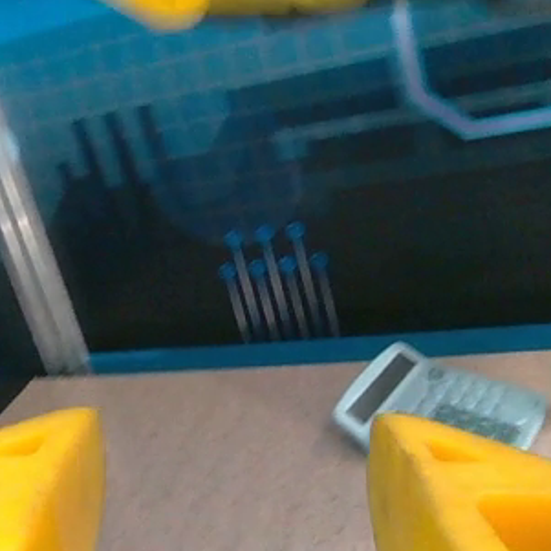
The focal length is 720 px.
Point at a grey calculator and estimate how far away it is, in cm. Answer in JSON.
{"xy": [438, 398], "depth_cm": 60.4}
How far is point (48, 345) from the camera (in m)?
0.913
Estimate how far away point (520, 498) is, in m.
0.070
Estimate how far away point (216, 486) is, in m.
0.612
